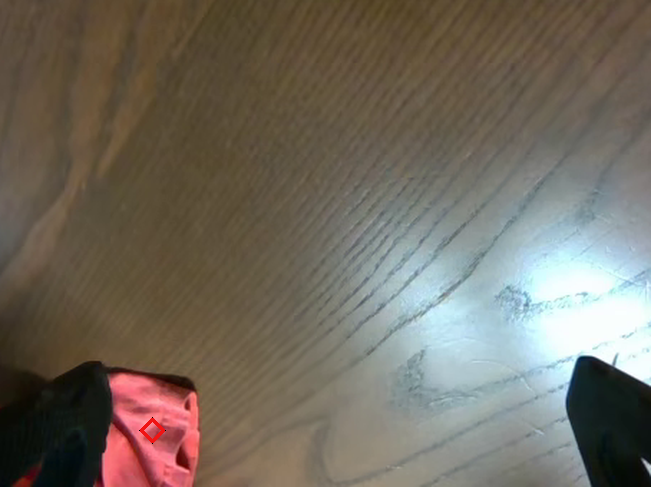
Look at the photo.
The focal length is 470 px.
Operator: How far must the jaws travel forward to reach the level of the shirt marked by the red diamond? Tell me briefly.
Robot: About 13.9 cm.
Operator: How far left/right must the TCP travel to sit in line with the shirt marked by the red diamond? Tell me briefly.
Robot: It comes to 11.6 cm to the left.
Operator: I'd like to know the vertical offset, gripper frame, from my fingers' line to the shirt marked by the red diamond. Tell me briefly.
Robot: 16.6 cm down in the wrist view.
